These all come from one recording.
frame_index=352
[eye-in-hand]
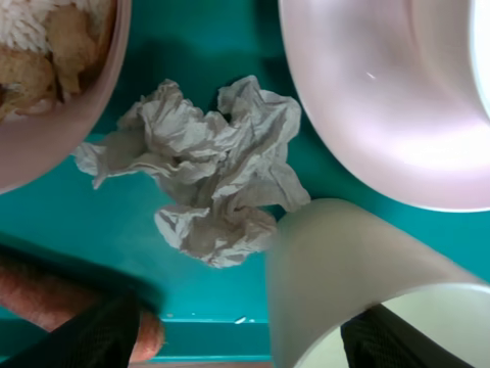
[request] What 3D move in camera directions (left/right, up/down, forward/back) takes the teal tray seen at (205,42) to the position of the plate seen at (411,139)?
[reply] right by 8.9 cm, down by 3.3 cm and forward by 2.2 cm
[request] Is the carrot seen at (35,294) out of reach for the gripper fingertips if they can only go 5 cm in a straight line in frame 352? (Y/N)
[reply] Y
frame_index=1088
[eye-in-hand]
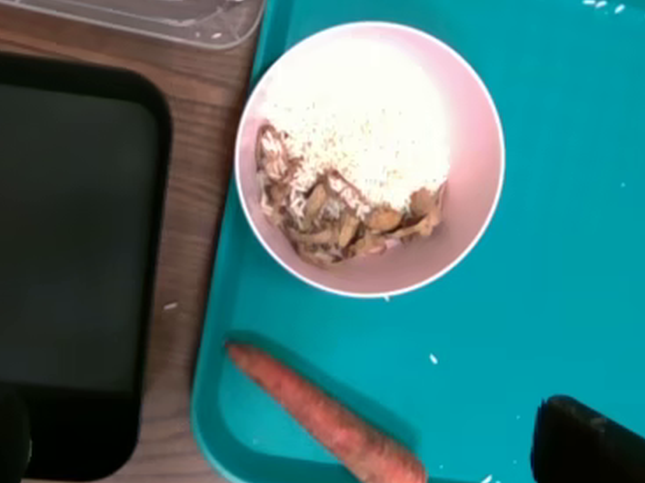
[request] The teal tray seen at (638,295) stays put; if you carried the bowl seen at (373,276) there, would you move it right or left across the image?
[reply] right
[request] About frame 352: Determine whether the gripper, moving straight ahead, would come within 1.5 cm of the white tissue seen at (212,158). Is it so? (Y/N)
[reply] N
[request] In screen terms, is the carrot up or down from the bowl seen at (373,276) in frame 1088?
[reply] down
